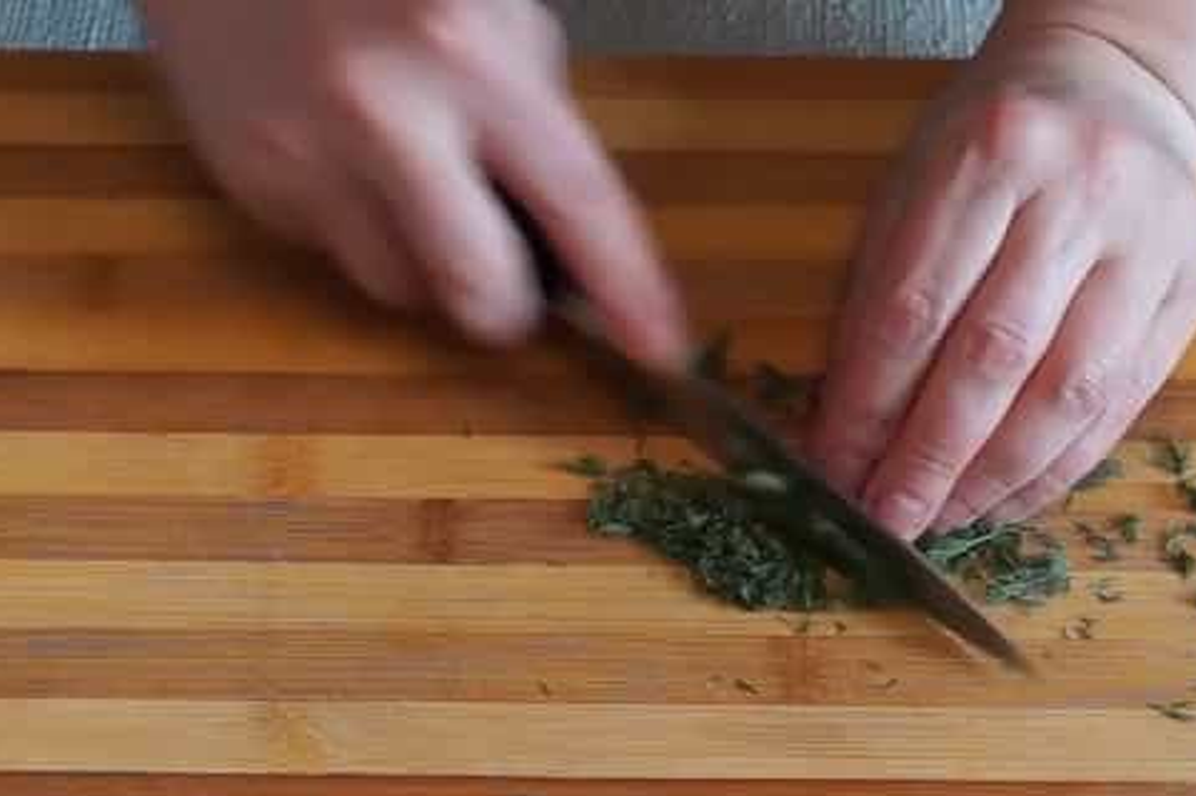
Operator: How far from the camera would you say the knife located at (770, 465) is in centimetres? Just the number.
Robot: 94
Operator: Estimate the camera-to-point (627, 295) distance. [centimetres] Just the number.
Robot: 94
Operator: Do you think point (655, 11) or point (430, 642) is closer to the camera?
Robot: point (430, 642)
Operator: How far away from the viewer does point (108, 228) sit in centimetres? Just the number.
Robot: 103
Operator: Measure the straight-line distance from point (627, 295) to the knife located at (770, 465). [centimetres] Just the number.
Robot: 7
